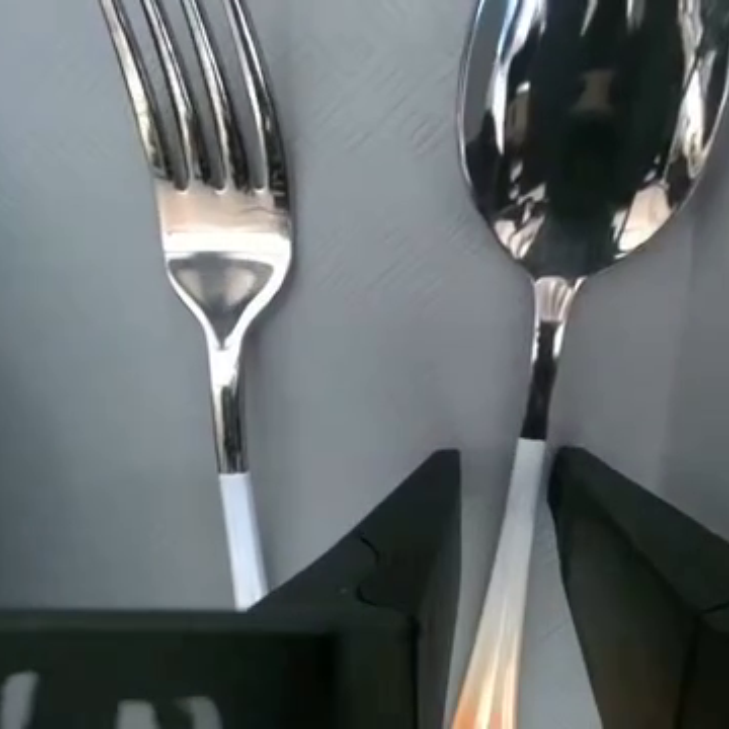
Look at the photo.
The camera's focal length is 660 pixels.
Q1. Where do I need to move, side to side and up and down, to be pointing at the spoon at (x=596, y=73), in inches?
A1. right: 0.4 inches, then up: 2.4 inches

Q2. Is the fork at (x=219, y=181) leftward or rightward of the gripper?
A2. left

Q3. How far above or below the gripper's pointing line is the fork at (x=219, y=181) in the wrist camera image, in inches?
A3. up: 1.9 inches

